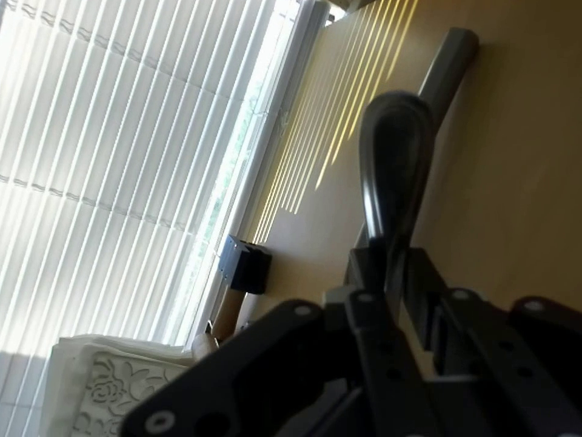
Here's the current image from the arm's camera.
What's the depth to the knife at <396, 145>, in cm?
about 15.1 cm
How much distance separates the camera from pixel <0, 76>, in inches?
about 22.3 in
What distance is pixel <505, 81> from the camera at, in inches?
about 9.8 in
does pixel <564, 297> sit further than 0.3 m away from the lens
no
